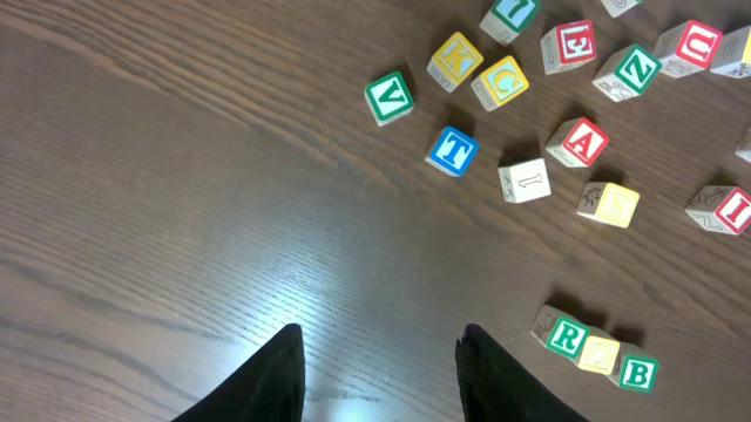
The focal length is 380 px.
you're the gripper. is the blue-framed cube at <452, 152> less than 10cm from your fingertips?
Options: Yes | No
No
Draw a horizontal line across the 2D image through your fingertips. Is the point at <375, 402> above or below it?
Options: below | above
below
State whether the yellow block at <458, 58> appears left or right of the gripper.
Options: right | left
right
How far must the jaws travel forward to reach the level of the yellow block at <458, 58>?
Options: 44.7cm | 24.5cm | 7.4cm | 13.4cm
24.5cm
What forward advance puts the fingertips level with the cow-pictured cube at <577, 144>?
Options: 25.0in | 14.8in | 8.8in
8.8in
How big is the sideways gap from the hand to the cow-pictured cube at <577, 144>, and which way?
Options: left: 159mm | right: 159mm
right: 159mm
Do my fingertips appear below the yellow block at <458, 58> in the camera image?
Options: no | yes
yes
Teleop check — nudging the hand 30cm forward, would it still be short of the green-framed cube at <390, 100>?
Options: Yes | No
No
